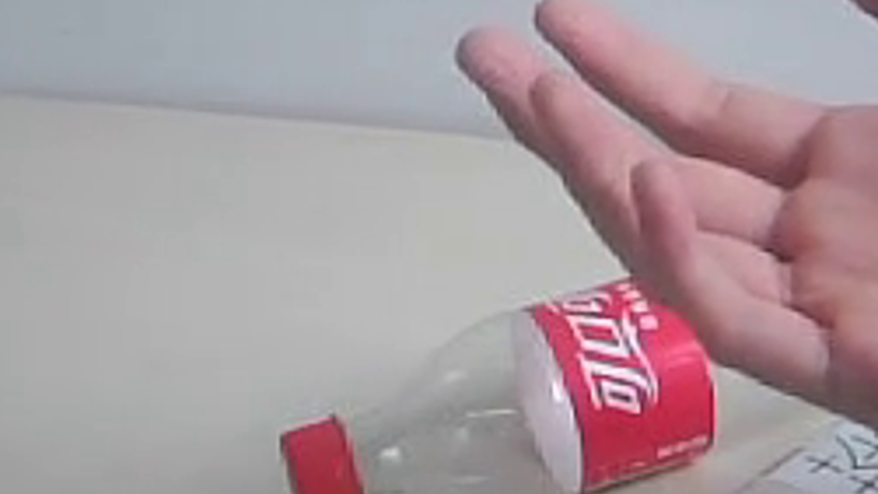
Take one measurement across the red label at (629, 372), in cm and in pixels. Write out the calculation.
True size ~ 6.2 cm
Edges: (605, 285), (656, 467)
Apparent size = sqrt((656 - 605)**2 + (467 - 285)**2) = 189 px
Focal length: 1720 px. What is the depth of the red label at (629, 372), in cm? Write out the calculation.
Distance = focal length * true size / apparent size = 1720 * 6.2 / 189 = 56.4 cm
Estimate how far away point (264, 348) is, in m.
0.67
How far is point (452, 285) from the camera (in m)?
0.69
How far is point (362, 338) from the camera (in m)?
0.67
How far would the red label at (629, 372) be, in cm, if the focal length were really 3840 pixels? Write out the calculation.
Distance = focal length * true size / apparent size = 3840 * 6.2 / 189 = 126.0 cm
